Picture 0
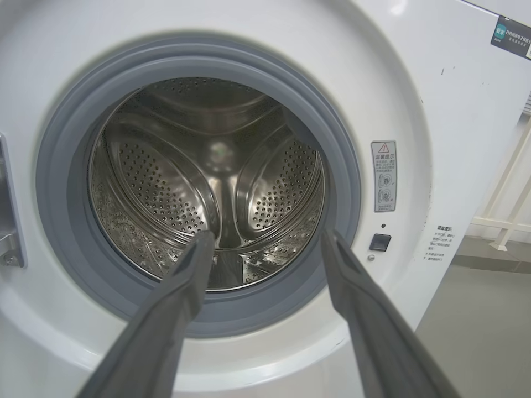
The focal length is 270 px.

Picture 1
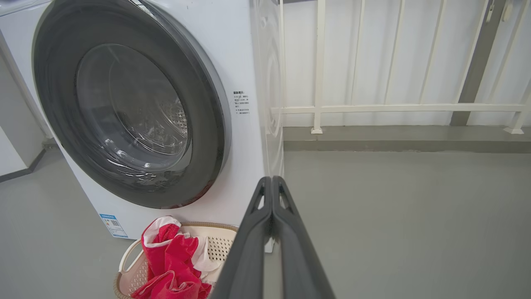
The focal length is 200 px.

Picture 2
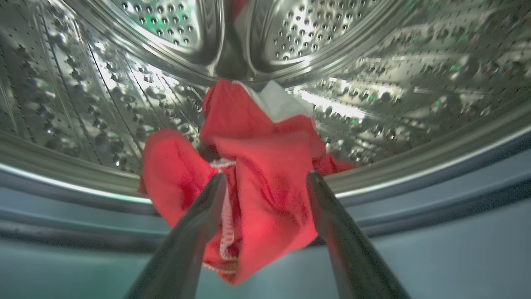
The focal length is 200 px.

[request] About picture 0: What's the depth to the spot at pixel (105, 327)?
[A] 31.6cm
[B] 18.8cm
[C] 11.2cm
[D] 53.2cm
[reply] A
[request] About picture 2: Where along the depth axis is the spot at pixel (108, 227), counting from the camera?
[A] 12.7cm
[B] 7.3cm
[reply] A
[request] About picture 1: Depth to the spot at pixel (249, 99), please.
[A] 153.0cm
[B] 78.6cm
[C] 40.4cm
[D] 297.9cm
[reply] C
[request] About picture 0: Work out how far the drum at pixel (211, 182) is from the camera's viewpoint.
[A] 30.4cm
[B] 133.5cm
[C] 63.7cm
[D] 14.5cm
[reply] C
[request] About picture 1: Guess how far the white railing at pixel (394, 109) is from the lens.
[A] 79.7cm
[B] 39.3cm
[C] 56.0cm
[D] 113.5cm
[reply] D
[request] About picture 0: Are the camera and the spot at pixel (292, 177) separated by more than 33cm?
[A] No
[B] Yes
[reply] B
